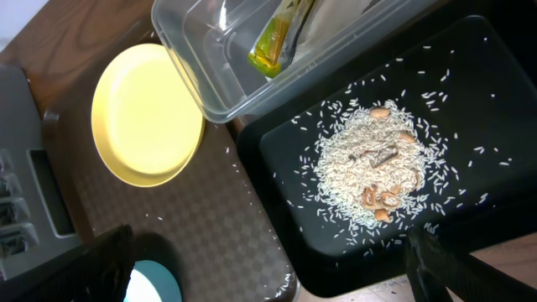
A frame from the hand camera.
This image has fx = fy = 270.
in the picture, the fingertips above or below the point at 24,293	above
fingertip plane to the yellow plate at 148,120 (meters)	0.282
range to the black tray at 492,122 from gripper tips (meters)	0.251
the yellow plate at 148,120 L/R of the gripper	left
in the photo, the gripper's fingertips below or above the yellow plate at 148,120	below
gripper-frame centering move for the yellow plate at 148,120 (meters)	0.163 left, then 0.046 down
